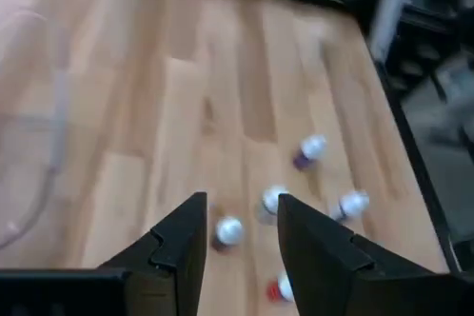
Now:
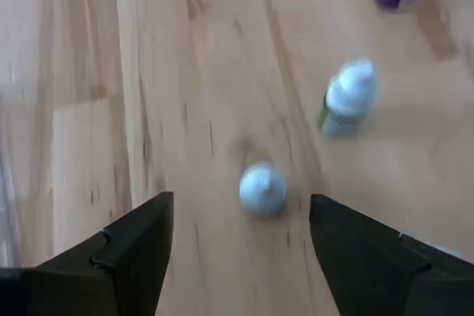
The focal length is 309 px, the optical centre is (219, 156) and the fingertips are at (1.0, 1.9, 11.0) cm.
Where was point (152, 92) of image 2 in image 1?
[172, 165]
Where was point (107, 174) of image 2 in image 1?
[134, 203]
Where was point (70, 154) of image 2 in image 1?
[113, 183]
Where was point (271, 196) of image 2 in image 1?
[238, 234]
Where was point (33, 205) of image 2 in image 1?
[79, 207]
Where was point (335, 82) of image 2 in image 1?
[268, 192]
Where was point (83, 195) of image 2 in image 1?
[115, 211]
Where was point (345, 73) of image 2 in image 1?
[274, 189]
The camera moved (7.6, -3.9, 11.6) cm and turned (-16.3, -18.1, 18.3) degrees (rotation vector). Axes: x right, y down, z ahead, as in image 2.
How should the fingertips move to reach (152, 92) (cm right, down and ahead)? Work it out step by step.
Match in image 1: (172, 165)
Lens distortion: small
Corrected for the turn = (172, 165) rotated by (16.3, 18.1, -18.3) degrees = (260, 75)
Parallax in x = 260 - 152 = 108 px
Pixels from centre = 260 - 219 = 41 px
Depth = (focal length · move right - pixels from centre · move ahead) / parallax = (309 · 7.6 - 41 · 11.6) / 108 = (2348.4 - 475.6) / 108 = 1872.8 / 108 = 17.3 cm
Right of the camera = (x - centre x) · depth / focal length = (152 - 219) · 17.3 / 309 = -3.8 cm
Down from the camera = (y - centre y) · depth / focal length = (92 - 156) · 17.3 / 309 = -3.6 cm
Offset = (right, down, depth) - fingertips = (-3.8, -3.6, 17.3) - (1.0, 1.9, 11.0) = (-4.8, -5.5, 6.3) cm
Between the fingers? no
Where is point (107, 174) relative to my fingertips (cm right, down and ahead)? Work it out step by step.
Match in image 1: (134, 203)
Lens distortion: small
Corrected for the turn = (134, 203) rotated by (16.3, 18.1, -18.3) degrees = (237, 123)
Parallax in x = 237 - 107 = 130 px
Pixels from centre = 237 - 219 = 18 px
Depth = (focal length · move right - pixels from centre · move ahead) / parallax = (309 · 7.6 - 18 · 11.6) / 130 = (2348.4 - 208.8) / 130 = 2139.6 / 130 = 16.5 cm
Right of the camera = (x - centre x) · depth / focal length = (107 - 219) · 16.5 / 309 = -6.0 cm
Down from the camera = (y - centre y) · depth / focal length = (174 - 156) · 16.5 / 309 = 1.0 cm
Offset = (right, down, depth) - fingertips = (-6.0, 1.0, 16.5) - (1.0, 1.9, 11.0) = (-7.0, -0.9, 5.5) cm
Between the fingers? no
